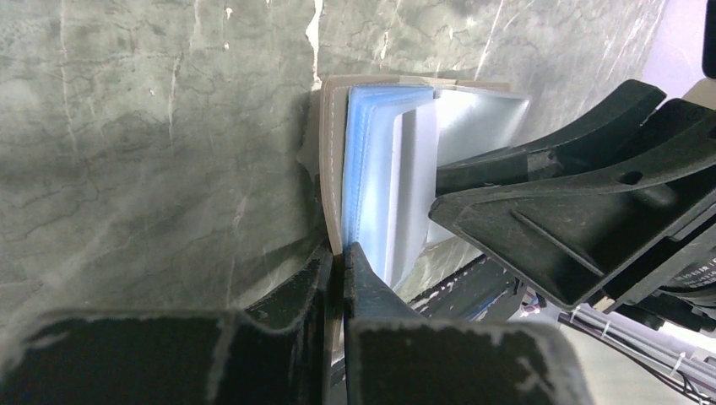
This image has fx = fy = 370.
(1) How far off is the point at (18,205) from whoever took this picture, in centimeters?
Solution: Looks like 8.6 cm.
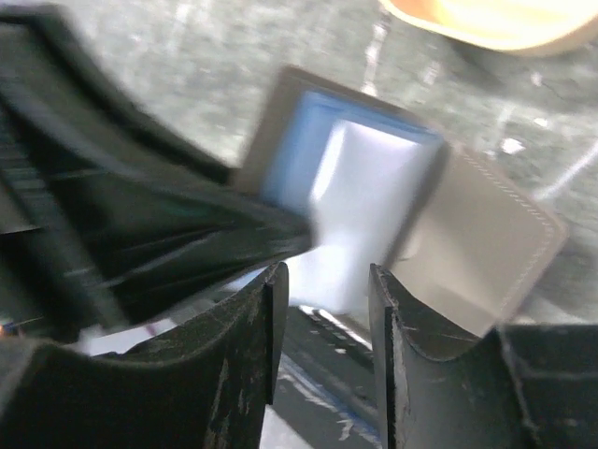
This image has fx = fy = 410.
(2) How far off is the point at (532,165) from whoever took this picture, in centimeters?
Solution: Looks like 16.7 cm.
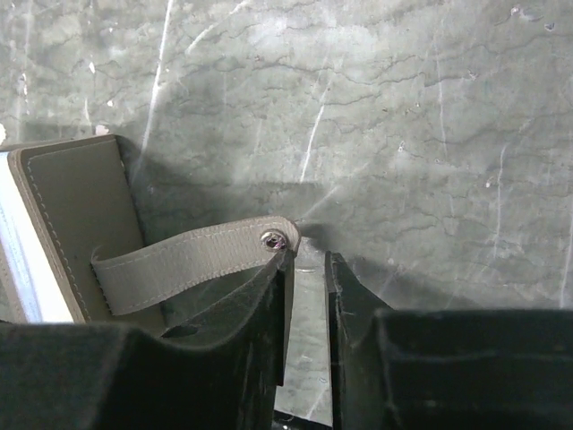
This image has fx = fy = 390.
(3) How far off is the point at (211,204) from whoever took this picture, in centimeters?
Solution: Looks like 17.9 cm.
